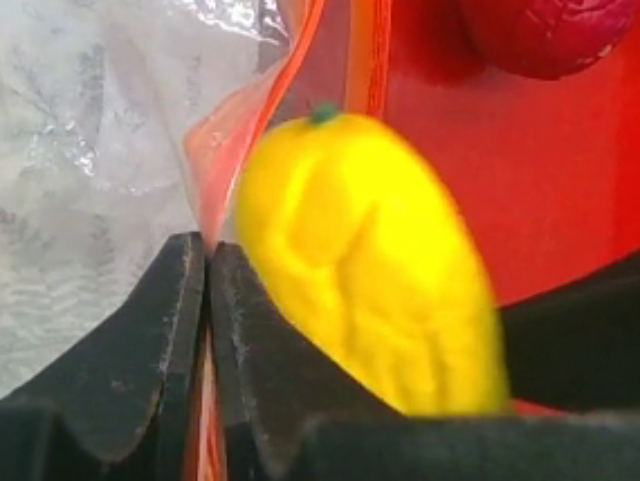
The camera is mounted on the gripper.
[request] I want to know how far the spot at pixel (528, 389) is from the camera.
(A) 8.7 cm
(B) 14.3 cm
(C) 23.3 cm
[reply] (C) 23.3 cm
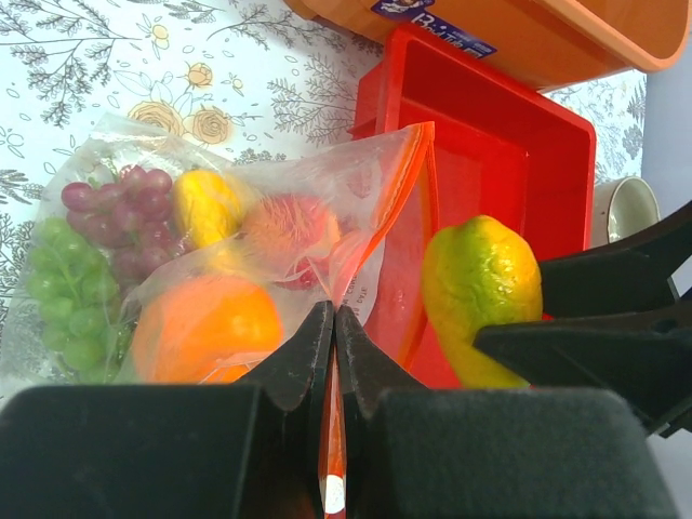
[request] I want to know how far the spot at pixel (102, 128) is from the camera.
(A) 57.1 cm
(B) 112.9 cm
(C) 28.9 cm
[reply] (C) 28.9 cm
